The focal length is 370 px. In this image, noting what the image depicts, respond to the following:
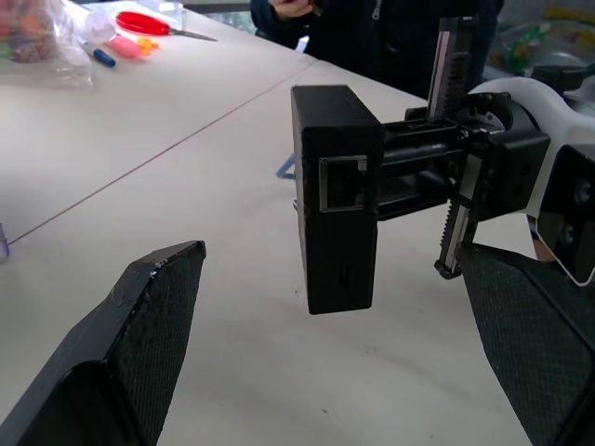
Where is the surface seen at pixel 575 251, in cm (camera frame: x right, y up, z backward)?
(9.2, -0.9, -12.1)

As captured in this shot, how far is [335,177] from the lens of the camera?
0.336 ft

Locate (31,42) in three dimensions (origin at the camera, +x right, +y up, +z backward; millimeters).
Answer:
(-273, 187, -368)

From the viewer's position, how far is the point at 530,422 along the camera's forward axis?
0.069 meters

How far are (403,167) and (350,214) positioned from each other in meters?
0.033

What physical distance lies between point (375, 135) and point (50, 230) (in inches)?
9.43

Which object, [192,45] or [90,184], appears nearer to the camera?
[90,184]

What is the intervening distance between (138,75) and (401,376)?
43.2 cm

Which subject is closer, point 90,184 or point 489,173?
point 489,173

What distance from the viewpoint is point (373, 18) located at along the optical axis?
0.716 meters

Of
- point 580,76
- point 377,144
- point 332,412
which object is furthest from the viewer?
point 332,412

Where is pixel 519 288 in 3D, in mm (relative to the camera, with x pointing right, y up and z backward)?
(44, -13, -73)

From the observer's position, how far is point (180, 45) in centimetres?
54.8

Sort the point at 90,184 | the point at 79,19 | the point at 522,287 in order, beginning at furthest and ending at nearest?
the point at 79,19, the point at 90,184, the point at 522,287

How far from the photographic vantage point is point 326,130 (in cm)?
9.7

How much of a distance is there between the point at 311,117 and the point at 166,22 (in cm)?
60.6

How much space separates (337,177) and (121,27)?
22.71 inches

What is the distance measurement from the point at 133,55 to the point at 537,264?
523 mm

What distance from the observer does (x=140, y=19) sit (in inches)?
21.98

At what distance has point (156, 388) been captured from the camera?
0.068m

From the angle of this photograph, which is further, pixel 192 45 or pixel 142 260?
pixel 192 45

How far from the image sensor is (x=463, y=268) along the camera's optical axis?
0.102m

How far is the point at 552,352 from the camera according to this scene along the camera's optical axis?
63mm
